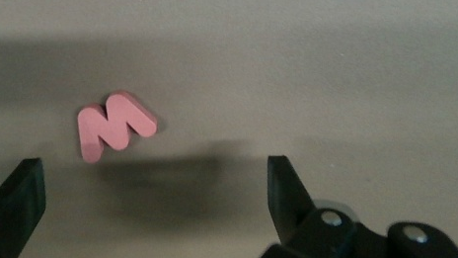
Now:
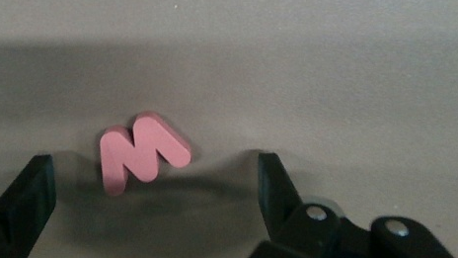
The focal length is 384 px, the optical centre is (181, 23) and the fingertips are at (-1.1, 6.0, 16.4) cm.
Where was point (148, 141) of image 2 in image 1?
[120, 115]
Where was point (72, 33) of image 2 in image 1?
[51, 23]
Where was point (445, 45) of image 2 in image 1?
[372, 28]
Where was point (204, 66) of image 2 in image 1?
[167, 50]
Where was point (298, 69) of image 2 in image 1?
[247, 51]
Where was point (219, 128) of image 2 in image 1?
[182, 103]
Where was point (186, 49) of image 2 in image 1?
[150, 36]
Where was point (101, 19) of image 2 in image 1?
[76, 11]
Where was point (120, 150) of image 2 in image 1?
[96, 124]
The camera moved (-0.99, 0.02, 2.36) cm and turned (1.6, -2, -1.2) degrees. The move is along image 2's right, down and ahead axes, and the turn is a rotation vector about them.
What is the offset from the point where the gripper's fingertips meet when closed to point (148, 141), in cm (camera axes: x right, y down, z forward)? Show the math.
In image 1: (120, 115)
Lens distortion: small
Corrected for the turn = (120, 115) rotated by (-1.6, 2, 1.2) degrees = (131, 125)
Parallax in x = 131 − 148 = -17 px
Pixels from centre = 131 − 181 = -50 px
Depth = (focal length × move right − pixels from centre × move ahead) ÷ parallax = (384 × (-0.99) − (-50) × 2.36) ÷ (-17) = (-380.16 − (-118)) ÷ (-17) = -262.16 ÷ (-17) = 15.4 cm
Right of the camera = (x − centre x) × depth ÷ focal length = (148 − 181) × 15.4 ÷ 384 = -1.3 cm
Down from the camera = (y − centre y) × depth ÷ focal length = (141 − 23) × 15.4 ÷ 384 = 4.7 cm
From the fingertips = (right, down, depth) − fingertips = (-1.3, 4.7, 15.4) − (-1.1, 6.0, 16.4) = (-0.2, -1.3, -1.0) cm
Between the fingers? maybe
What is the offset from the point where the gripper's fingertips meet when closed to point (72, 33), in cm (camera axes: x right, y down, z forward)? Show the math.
In image 1: (51, 23)
Lens distortion: small
Corrected for the turn = (51, 23) rotated by (-1.6, 2, 1.2) degrees = (66, 31)
Parallax in x = 66 − 72 = -6 px, too small to triangulate
Depth by eye ≈ 15.2 cm
Right of the camera = (x − centre x) × depth ÷ focal length = (72 − 181) × 15.2 ÷ 384 = -4.3 cm
Down from the camera = (y − centre y) × depth ÷ focal length = (33 − 23) × 15.2 ÷ 384 = 0.4 cm
From the fingertips = (right, down, depth) − fingertips = (-4.3, 0.4, 15.2) − (-1.1, 6.0, 16.4) = (-3.2, -5.6, -1.2) cm
Between the fingers? no
